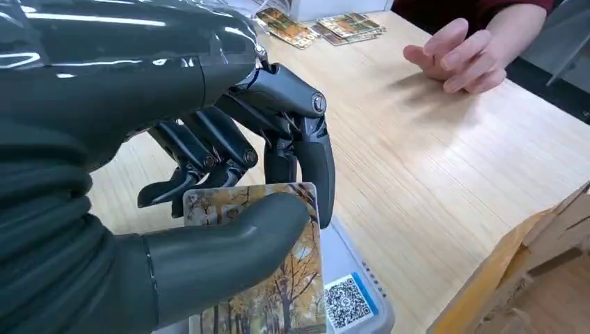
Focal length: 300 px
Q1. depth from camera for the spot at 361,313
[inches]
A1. 5.1 in.

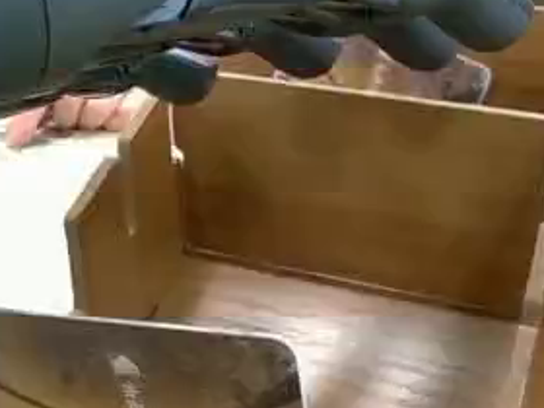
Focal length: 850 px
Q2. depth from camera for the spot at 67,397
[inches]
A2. 4.9 in.

